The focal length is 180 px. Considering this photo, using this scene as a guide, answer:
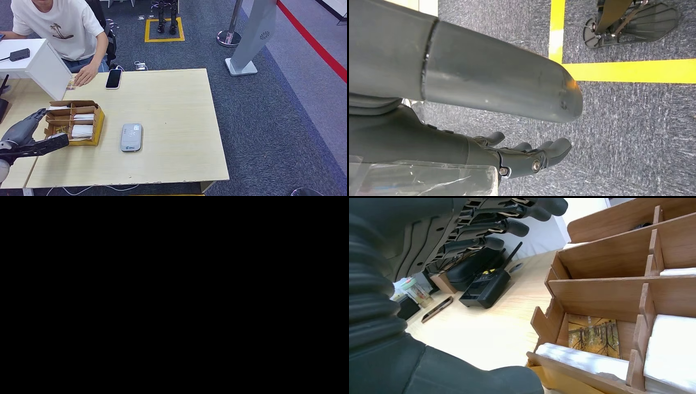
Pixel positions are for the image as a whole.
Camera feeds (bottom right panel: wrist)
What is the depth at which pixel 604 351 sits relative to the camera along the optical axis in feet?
0.554

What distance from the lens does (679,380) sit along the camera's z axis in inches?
4.09

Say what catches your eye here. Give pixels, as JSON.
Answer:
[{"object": "black radio", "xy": [485, 285]}]

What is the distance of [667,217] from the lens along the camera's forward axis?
154mm

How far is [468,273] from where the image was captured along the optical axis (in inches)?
27.27

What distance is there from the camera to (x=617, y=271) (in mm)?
185
